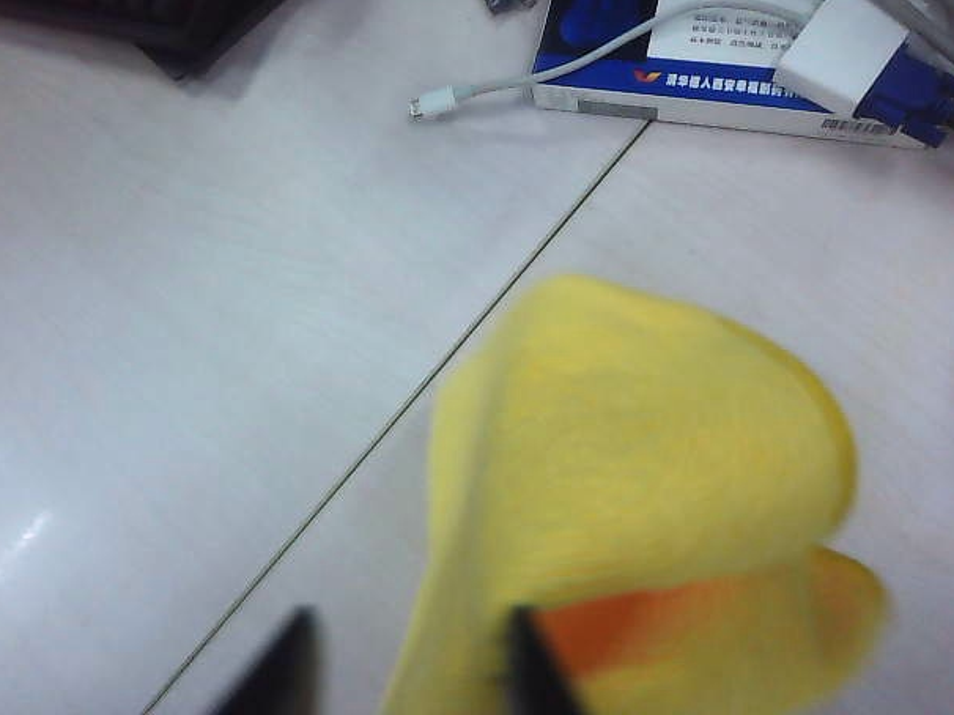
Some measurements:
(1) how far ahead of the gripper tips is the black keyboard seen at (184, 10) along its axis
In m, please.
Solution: around 0.364 meters
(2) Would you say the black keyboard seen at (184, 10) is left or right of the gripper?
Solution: left
